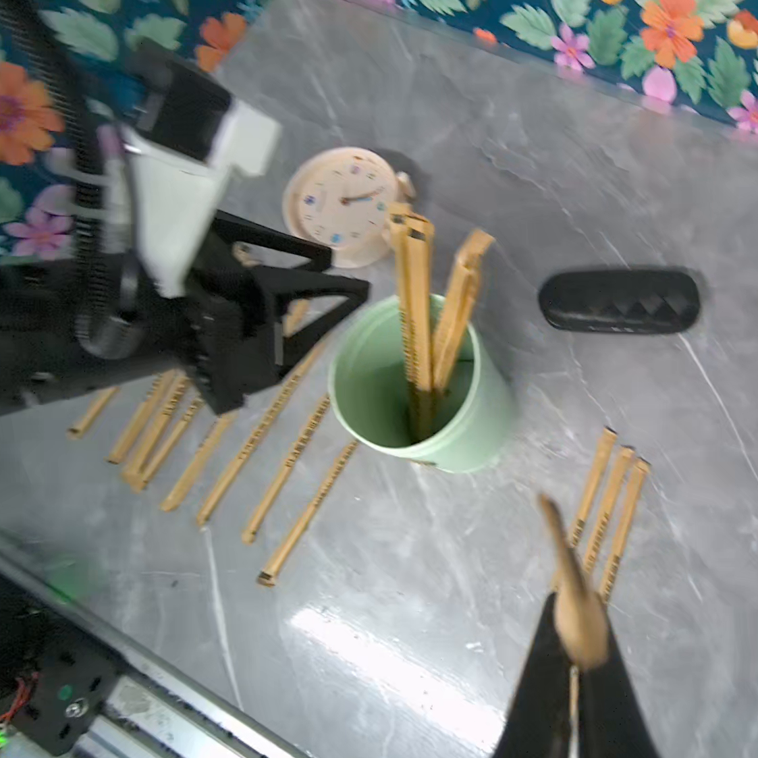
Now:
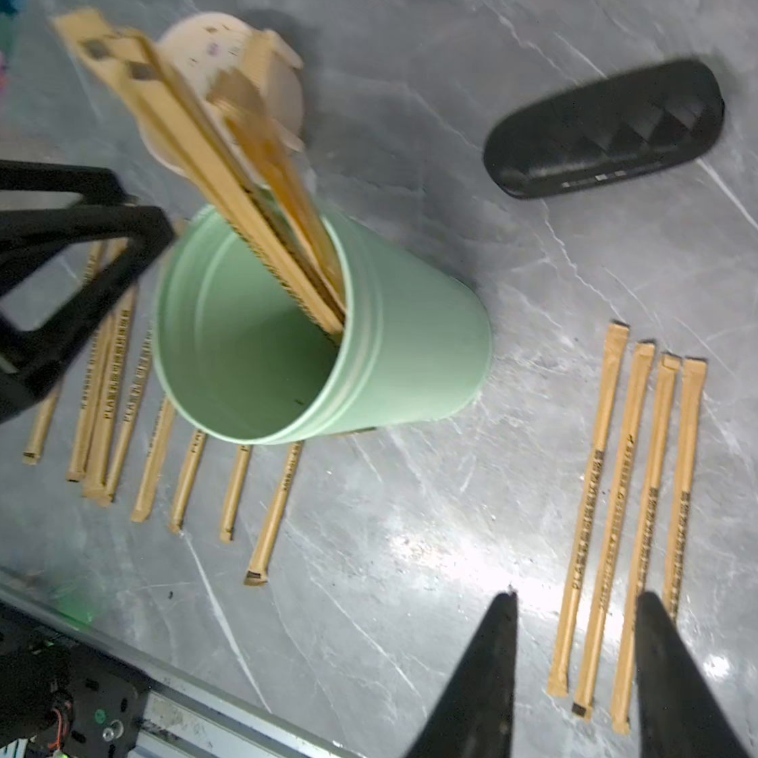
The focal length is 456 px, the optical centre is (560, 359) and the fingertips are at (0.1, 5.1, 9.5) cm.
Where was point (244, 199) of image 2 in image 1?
[424, 300]
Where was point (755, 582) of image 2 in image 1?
[680, 643]
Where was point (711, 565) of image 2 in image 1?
[650, 625]
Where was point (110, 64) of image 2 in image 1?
[400, 226]
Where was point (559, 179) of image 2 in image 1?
[588, 323]
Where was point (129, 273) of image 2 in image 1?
[340, 317]
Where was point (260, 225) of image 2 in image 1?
[424, 316]
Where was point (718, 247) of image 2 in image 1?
[684, 393]
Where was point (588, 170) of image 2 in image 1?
[609, 323]
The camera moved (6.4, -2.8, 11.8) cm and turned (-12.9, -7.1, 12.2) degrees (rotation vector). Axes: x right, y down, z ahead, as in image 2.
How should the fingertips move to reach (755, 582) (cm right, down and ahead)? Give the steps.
In image 1: (680, 643)
Lens distortion: small, but non-square pixels can throw off triangulation
Estimated depth ≈ 29.3 cm
Right of the camera ≈ 12.5 cm
Down from the camera ≈ 13.4 cm
From the fingertips = (right, down, depth) - fingertips = (12.5, 13.4, 29.3) - (0.1, 5.1, 9.5) = (12.4, 8.3, 19.8) cm
Would the fingertips close on that exact spot? no
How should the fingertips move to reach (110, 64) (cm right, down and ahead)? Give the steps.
In image 1: (400, 226)
Lens distortion: small
With the camera's turn undone = (400, 226) rotated by (12.9, 7.1, -12.2) degrees = (414, 148)
Shift in x = 414 - 110 = 304 px
Pixels from centre = 414 - 560 = -146 px
Depth = (focal length * move right - pixels from centre * move ahead) / shift = (456 * 6.4 - (-146) * 11.8) / 304 = (2918.4 - (-1722.8)) / 304 = 4641.2 / 304 = 15.3 cm
Right of the camera ≈ -15.2 cm
Down from the camera ≈ -9.2 cm
From the fingertips = (right, down, depth) - fingertips = (-15.2, -9.2, 15.3) - (0.1, 5.1, 9.5) = (-15.3, -14.3, 5.8) cm
Would the fingertips close on that exact spot? no
